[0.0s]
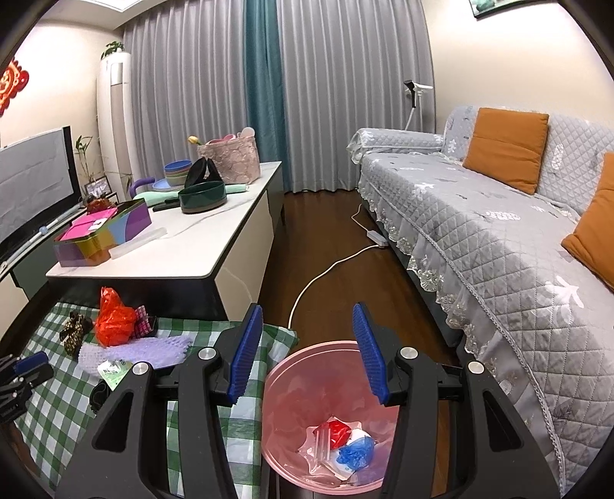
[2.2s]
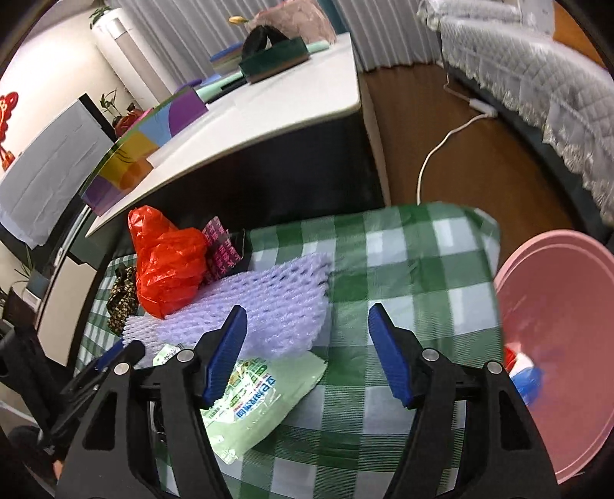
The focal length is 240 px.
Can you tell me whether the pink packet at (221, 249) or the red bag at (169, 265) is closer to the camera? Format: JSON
{"estimate": "red bag"}
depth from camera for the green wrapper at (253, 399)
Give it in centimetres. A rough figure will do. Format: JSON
{"estimate_cm": 13}
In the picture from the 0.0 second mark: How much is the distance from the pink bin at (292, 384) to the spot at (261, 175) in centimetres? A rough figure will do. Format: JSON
{"estimate_cm": 86}
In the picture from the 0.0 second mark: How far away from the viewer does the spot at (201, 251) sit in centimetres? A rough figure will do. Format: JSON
{"estimate_cm": 39}
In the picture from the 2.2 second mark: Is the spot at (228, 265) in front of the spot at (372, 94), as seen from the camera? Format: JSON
{"estimate": true}
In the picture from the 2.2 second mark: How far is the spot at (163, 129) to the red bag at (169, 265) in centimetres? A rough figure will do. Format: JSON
{"estimate_cm": 27}
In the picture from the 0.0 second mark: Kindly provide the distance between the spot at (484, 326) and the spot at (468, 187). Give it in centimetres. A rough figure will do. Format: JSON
{"estimate_cm": 51}
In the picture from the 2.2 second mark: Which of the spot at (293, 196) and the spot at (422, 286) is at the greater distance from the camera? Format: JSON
{"estimate": "spot at (293, 196)"}
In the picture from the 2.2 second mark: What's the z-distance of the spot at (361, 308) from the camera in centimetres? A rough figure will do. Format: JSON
{"estimate_cm": 16}
